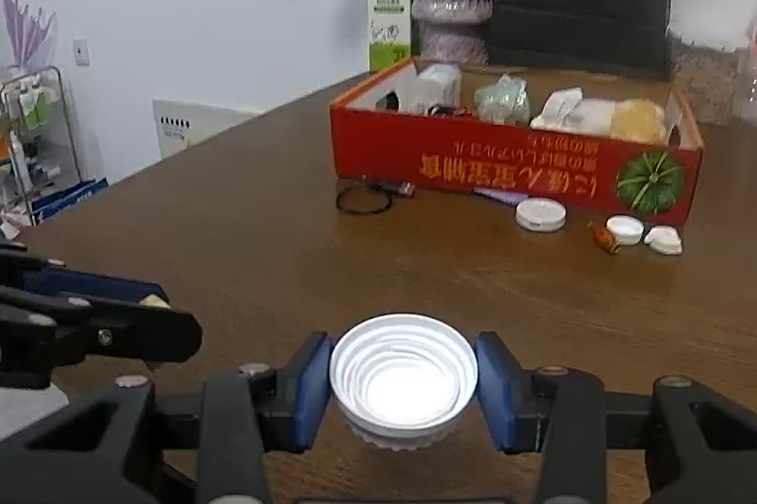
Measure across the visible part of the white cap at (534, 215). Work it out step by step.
Real size: about 4.1 cm
Edge pixels: (515, 215), (565, 215)
Apparent size = 565 - 515 = 50 px
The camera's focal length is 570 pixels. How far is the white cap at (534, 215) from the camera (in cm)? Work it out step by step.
Distance from the camera = focal length * real size / apparent size = 570 * 4.1 / 50 = 46.7 cm
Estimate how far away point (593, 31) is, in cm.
72.4
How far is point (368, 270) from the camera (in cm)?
39.9
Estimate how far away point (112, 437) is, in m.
0.068
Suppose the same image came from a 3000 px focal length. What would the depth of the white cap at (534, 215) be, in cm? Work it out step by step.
Distance from the camera = focal length * real size / apparent size = 3000 * 4.1 / 50 = 246.0 cm
